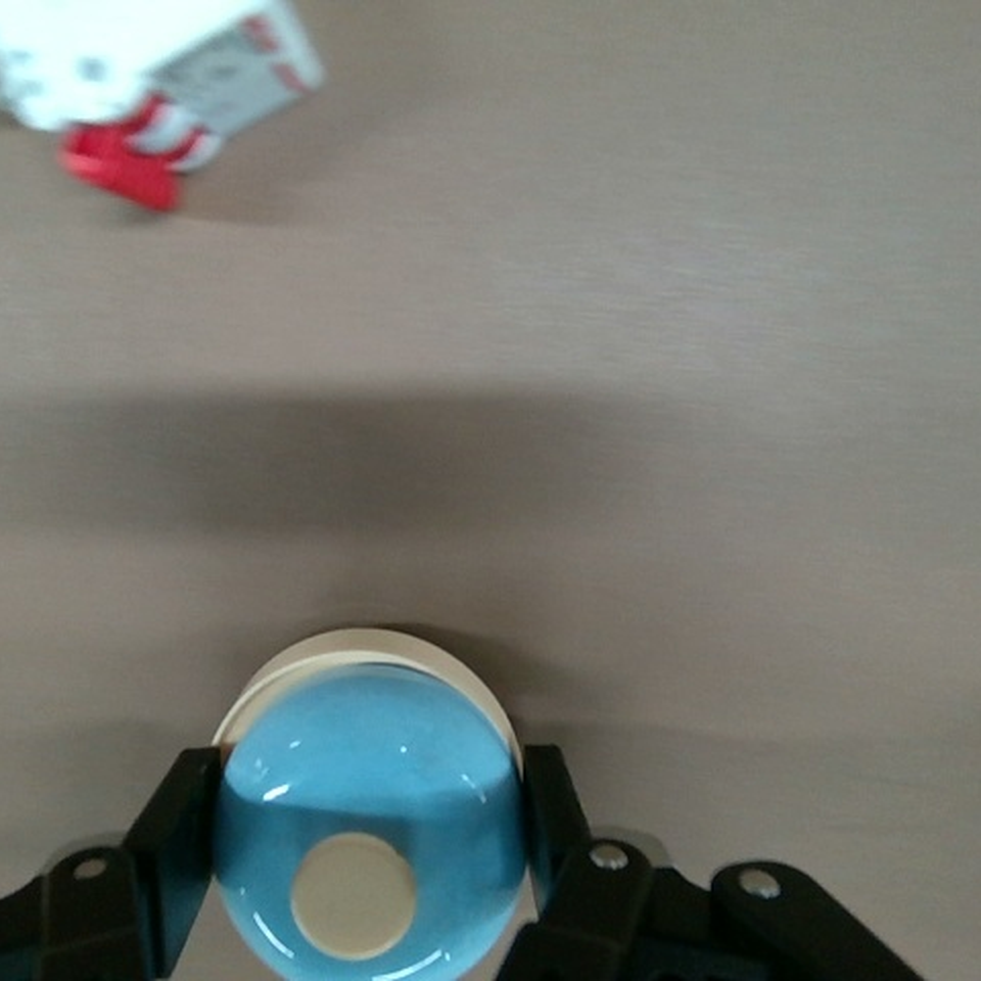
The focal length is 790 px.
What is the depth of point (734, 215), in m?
0.147
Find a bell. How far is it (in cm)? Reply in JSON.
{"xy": [366, 869], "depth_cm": 11.9}
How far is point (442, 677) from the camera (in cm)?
14.1
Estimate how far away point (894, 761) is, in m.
0.157
